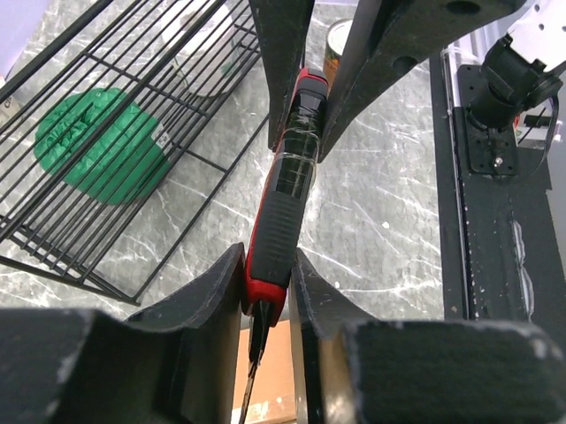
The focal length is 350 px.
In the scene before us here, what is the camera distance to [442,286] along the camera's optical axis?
0.44 meters

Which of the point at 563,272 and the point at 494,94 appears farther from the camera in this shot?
the point at 494,94

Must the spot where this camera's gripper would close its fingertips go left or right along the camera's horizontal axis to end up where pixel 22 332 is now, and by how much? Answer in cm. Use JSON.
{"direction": "left", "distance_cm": 1.9}

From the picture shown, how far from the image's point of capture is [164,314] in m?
0.08

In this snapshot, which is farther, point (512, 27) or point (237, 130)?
point (237, 130)

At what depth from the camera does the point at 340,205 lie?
0.48 meters

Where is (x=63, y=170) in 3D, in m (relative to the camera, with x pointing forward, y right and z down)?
(0.235, -0.150, -0.030)

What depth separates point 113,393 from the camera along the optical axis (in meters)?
0.04

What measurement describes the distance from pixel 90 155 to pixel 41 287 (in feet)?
0.68

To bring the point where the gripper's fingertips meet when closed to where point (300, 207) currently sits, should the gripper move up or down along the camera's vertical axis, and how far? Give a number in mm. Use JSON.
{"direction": "up", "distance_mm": 20}

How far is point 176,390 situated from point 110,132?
379 mm

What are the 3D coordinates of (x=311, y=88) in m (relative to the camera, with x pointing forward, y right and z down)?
(0.172, 0.015, -0.063)

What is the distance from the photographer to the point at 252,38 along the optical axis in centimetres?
58.3

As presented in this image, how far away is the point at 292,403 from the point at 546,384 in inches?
14.20

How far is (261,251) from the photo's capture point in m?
0.12

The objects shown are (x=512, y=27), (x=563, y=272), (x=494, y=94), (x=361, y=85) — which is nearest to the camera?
(x=361, y=85)

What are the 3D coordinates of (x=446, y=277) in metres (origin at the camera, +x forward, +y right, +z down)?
(0.445, 0.212, 0.082)

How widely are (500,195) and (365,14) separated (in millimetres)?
447

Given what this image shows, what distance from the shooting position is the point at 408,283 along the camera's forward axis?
441 mm

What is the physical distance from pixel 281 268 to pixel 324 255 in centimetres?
34.5

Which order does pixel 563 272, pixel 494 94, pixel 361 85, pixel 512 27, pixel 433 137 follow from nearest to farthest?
1. pixel 361 85
2. pixel 512 27
3. pixel 563 272
4. pixel 494 94
5. pixel 433 137

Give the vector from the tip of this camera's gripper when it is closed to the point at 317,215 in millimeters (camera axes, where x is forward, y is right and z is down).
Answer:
(328, 54, -16)

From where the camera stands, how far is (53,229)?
1.479 feet

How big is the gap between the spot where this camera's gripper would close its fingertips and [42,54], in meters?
0.25

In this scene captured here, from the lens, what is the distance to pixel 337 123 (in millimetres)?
147

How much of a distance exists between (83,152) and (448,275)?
1.407 feet

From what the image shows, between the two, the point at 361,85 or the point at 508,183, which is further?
the point at 508,183
